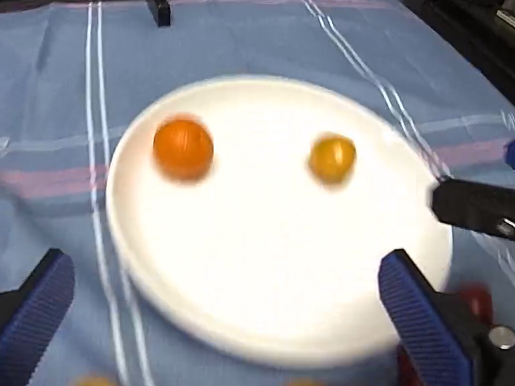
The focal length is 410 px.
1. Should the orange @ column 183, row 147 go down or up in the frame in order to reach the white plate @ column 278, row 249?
down
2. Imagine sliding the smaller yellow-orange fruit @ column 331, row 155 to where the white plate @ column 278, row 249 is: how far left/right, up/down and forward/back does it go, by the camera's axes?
left: 0.045 m; down: 0.064 m; back: 0.029 m
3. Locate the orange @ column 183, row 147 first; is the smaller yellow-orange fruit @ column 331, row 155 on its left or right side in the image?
right
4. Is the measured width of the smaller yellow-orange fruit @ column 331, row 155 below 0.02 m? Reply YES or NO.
NO
